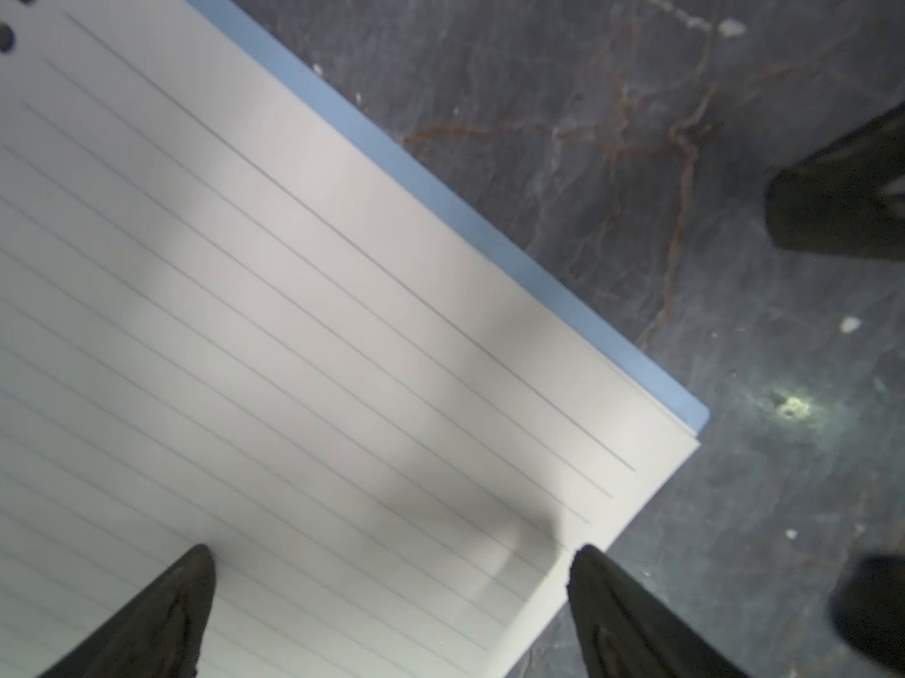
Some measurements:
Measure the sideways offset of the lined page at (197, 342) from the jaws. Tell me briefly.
46 mm left, approximately.
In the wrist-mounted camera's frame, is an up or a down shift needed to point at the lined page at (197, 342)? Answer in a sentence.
Shift up.
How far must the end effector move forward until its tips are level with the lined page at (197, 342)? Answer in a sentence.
It's 17 mm.
